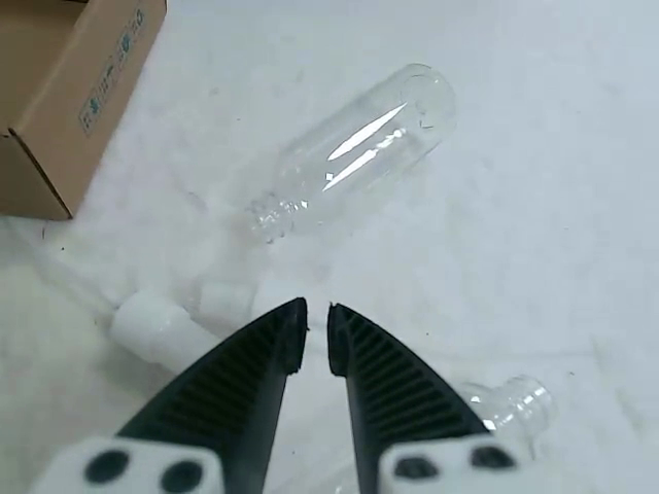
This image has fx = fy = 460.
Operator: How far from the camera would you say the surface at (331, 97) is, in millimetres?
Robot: 260mm
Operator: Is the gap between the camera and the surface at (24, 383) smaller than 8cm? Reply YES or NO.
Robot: NO
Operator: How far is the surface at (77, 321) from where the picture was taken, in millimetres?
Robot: 184mm
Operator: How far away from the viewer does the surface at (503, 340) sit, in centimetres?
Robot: 19.8cm
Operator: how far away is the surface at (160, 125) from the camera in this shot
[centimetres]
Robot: 23.6cm
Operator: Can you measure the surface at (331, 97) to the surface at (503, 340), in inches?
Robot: 6.2in
